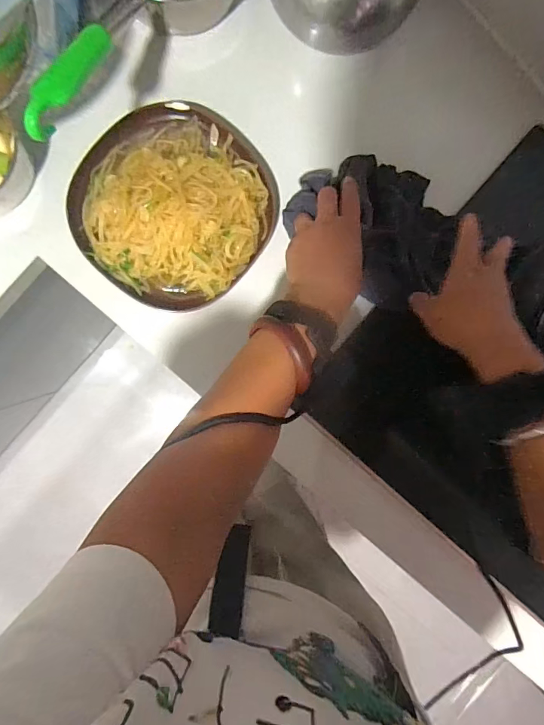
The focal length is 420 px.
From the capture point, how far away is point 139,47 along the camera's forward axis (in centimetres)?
47.3

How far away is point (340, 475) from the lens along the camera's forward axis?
51.7cm

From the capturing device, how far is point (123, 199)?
1.409 ft

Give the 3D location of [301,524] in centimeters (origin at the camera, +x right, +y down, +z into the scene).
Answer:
(5.0, 27.3, 70.9)

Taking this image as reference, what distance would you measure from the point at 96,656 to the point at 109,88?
1.756ft

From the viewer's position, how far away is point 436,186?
50.5 centimetres

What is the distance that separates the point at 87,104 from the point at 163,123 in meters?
0.090

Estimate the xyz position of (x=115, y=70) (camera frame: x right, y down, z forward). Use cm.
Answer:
(-17.4, -32.6, 47.1)

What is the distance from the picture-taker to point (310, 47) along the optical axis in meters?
0.491

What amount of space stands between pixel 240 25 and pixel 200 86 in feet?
0.251

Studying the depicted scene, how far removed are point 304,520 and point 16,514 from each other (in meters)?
0.891

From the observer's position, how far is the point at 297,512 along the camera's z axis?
734mm

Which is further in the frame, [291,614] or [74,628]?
[291,614]

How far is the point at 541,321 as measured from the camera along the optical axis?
0.490 m

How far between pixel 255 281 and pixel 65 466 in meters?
1.001

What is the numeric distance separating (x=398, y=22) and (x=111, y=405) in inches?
45.03

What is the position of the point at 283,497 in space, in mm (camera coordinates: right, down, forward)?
(21, 244, 767)

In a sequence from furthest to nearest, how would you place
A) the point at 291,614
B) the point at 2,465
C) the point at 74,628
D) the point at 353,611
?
1. the point at 2,465
2. the point at 353,611
3. the point at 291,614
4. the point at 74,628

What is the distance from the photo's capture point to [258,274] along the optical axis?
0.515 metres

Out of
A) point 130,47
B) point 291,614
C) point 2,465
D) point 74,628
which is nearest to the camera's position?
point 74,628

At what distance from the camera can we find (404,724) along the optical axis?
0.256m

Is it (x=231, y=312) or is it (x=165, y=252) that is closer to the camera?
(x=165, y=252)
